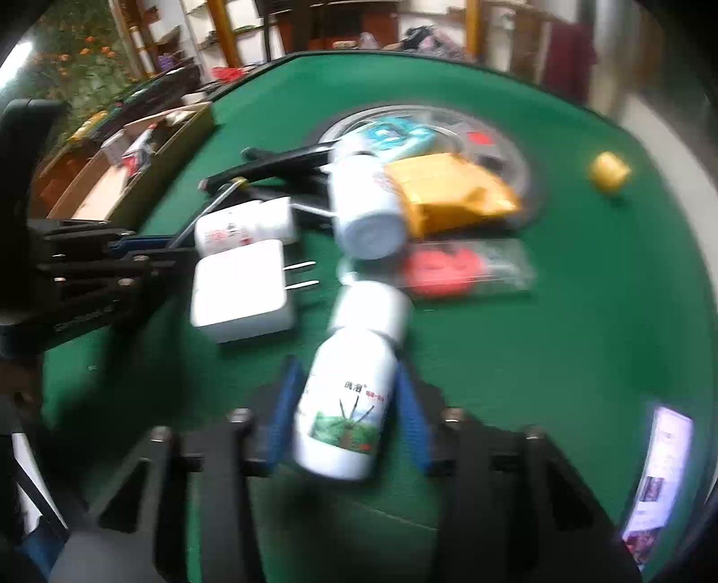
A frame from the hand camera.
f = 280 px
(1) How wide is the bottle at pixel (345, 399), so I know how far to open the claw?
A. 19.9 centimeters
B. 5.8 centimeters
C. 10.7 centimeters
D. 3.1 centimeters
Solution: D. 3.1 centimeters
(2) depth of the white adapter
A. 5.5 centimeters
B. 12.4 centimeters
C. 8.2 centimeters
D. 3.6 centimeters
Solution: B. 12.4 centimeters
